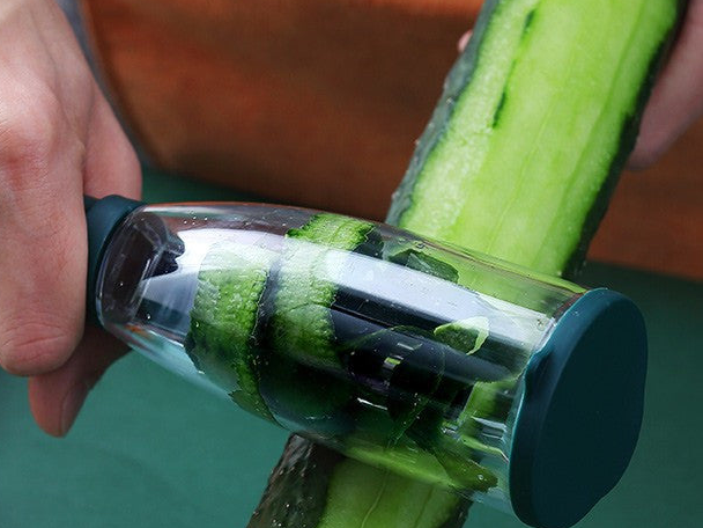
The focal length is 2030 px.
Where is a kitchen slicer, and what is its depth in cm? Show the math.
Location: (382, 344)
Edges: (90, 247), (636, 432)
Size in pixels = √((636 - 90)² + (432 - 247)²) = 576 px
Actual size ≈ 11.3 cm
Distance from the camera = focal length · actual size / size in pixels = 2030 · 11.3 / 576 = 39.8 cm
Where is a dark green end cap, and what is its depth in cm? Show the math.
Location: (578, 411)
Edges: (541, 527), (615, 293)
Size in pixels = √((615 - 541)² + (527 - 293)²) = 245 px
Actual size ≈ 4.6 cm
Distance from the camera = focal length · actual size / size in pixels = 2030 · 4.6 / 245 = 38.1 cm
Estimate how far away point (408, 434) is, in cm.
39.7
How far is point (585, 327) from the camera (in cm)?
37.2
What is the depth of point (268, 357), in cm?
40.3
